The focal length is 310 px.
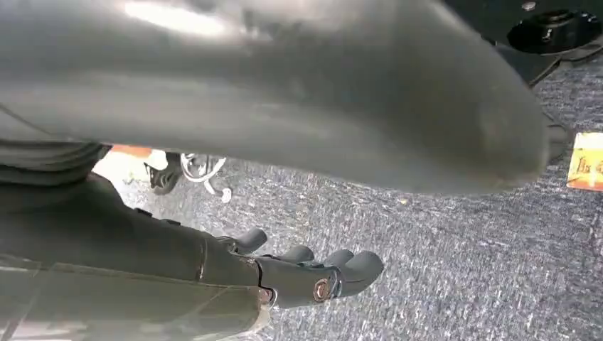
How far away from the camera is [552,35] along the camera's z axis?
21.4 cm

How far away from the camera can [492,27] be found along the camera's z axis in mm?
210

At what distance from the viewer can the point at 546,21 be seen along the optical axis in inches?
8.14

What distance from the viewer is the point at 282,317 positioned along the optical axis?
0.786 metres
